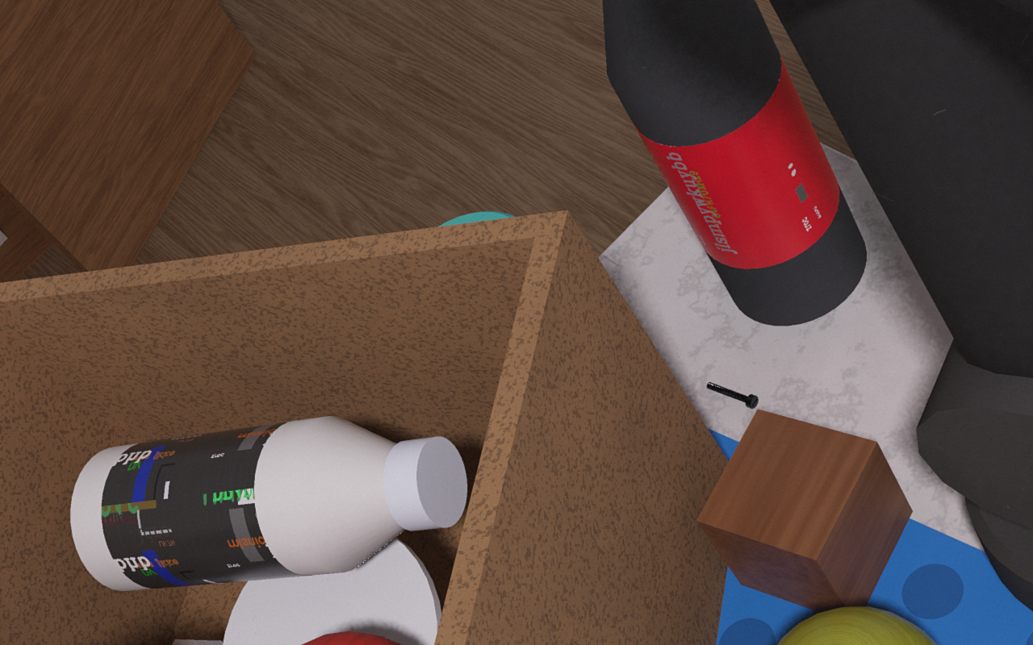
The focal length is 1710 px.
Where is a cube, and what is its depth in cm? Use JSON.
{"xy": [806, 513], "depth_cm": 58.7}
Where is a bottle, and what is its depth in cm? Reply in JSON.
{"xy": [258, 503], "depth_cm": 56.7}
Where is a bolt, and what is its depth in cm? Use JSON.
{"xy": [747, 400], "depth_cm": 68.5}
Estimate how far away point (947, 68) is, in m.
0.402
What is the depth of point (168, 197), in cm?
218.9
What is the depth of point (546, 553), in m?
0.513
